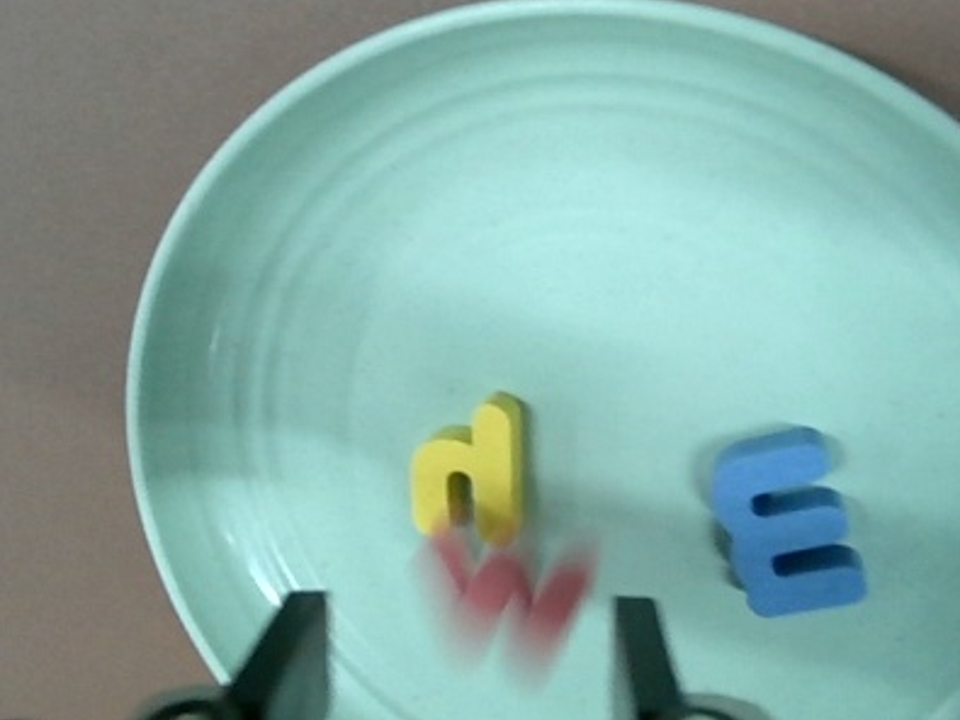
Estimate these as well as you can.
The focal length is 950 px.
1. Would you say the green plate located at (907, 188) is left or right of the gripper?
right
